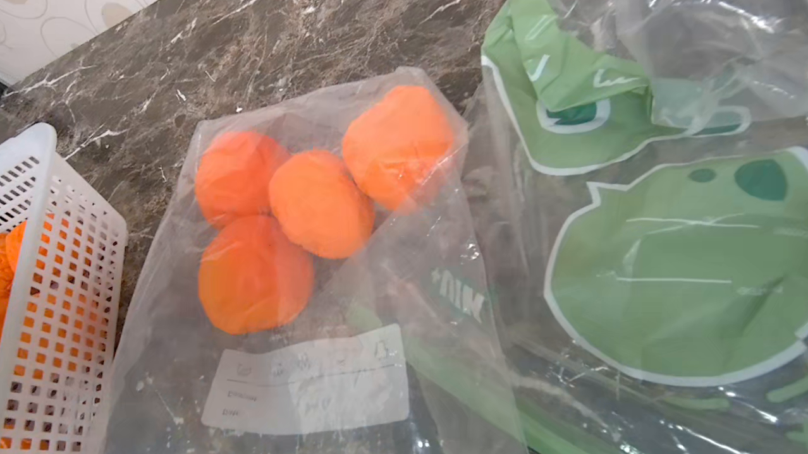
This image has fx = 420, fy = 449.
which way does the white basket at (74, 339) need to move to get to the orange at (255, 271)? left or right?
right
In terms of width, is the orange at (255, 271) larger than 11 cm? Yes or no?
no
